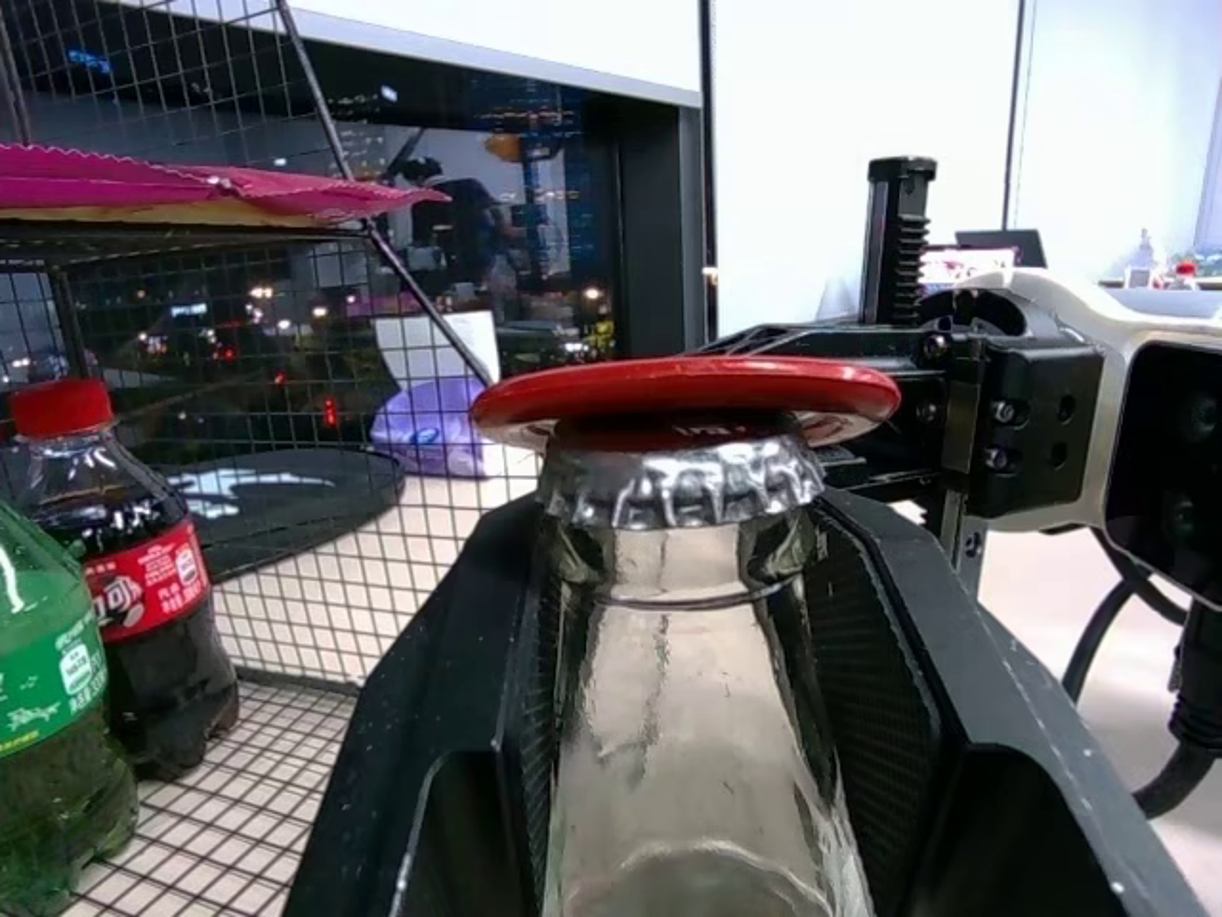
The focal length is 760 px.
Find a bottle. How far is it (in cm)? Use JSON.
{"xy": [90, 495], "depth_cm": 27.0}
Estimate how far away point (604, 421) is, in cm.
7.2
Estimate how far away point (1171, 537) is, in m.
0.136
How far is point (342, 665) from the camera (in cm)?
37.5
